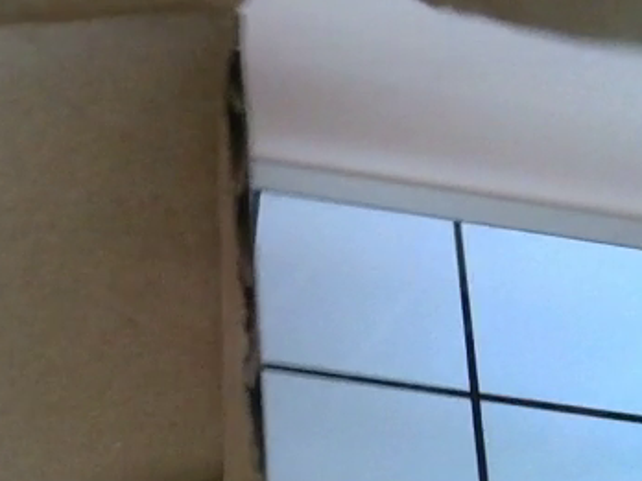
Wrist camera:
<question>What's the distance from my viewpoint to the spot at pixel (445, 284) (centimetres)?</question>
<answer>34.5cm</answer>
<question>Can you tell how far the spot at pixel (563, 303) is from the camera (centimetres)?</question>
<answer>35.3cm</answer>
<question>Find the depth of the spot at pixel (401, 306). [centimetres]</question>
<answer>33.1cm</answer>
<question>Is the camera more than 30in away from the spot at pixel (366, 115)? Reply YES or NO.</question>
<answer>NO</answer>
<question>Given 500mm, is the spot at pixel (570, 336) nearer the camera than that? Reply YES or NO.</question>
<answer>YES</answer>
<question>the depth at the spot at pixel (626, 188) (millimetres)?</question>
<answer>402mm</answer>
